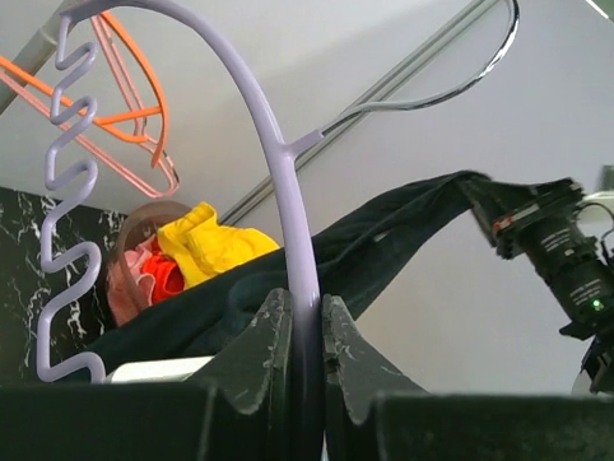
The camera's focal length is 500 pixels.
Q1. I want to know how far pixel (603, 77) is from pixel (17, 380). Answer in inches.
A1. Approximately 41 inches.

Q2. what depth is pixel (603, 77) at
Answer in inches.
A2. 34 inches from the camera.

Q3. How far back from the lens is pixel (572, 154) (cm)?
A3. It's 87 centimeters away.

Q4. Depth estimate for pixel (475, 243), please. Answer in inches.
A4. Estimated at 37 inches.

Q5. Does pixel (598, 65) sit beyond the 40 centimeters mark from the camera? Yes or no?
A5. yes

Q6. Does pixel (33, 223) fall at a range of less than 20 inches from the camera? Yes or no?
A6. no

